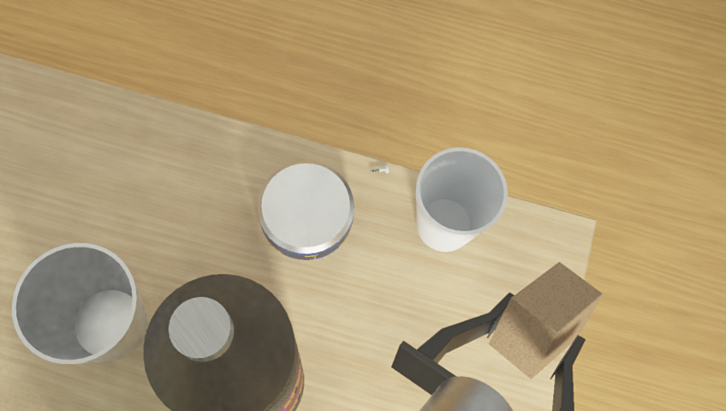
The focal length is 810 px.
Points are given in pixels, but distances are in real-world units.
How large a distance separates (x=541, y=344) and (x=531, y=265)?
0.590 feet

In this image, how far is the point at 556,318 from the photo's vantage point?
0.56m

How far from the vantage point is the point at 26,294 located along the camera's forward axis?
0.61 m

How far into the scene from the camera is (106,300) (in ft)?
2.31

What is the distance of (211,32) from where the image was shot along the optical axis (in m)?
1.51

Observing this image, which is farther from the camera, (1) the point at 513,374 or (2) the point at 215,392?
(1) the point at 513,374

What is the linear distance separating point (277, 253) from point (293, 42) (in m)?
0.86

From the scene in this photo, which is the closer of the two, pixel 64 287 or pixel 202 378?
pixel 202 378

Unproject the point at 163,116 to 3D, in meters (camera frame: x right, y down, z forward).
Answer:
(-0.188, -0.084, 0.763)

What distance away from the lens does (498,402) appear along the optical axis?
0.49 metres

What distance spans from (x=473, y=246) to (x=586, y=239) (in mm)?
106

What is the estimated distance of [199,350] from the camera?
15.51 inches

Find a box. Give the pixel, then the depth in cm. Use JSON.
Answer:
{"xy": [544, 318], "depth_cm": 55.8}

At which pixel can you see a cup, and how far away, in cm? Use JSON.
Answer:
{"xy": [458, 198], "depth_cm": 73.7}

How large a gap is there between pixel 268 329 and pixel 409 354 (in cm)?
11.6

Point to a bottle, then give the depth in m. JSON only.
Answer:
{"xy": [223, 348], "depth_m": 0.402}

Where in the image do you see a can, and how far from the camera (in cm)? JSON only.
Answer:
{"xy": [306, 210], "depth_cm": 70.5}

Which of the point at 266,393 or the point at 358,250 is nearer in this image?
the point at 266,393

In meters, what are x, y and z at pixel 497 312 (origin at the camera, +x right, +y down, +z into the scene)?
(0.096, 0.076, 0.577)

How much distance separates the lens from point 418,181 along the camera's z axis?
0.65 metres

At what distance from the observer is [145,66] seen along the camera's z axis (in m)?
1.48
